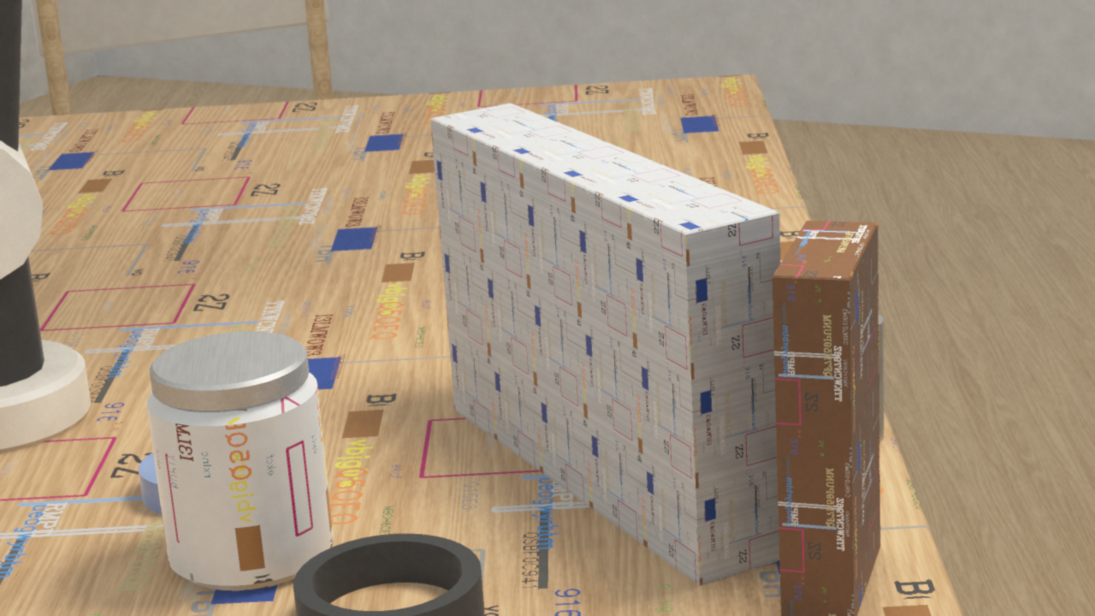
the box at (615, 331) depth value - 1.08 m
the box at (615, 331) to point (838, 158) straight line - 3.54 m
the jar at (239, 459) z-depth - 1.05 m
